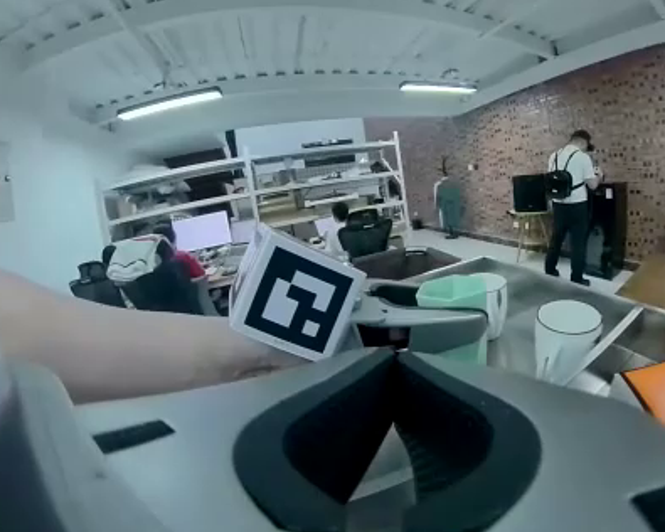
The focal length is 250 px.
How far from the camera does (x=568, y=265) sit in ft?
7.457

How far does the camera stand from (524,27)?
1.493 metres

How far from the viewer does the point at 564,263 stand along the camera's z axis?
2.329 m

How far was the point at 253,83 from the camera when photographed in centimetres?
276.5

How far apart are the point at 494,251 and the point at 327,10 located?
3890 millimetres

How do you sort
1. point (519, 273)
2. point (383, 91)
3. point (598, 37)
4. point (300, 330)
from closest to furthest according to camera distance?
point (300, 330) < point (519, 273) < point (598, 37) < point (383, 91)

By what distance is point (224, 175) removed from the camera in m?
5.042

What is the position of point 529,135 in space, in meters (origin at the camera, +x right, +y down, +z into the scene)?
(2.702, -1.806, 2.549)

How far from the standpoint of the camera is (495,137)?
10.364 ft

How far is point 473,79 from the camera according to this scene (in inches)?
118.85

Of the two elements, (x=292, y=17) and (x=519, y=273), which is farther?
(x=292, y=17)

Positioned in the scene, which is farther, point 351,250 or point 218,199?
point 218,199

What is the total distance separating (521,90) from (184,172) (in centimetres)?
469.3

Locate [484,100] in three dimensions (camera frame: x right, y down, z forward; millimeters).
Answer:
(2363, -2694, 3072)

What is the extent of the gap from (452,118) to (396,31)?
277.1 centimetres

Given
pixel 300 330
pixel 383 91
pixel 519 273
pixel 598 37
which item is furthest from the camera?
pixel 383 91

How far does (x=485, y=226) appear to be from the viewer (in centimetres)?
398.5

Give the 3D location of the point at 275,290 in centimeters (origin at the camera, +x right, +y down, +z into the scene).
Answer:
(-3.4, 1.4, 15.4)

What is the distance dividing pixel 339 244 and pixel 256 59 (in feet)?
7.491

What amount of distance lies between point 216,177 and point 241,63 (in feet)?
8.980

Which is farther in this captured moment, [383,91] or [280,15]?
[383,91]

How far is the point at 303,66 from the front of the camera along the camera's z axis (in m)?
2.614

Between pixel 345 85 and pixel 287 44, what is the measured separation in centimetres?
108.0
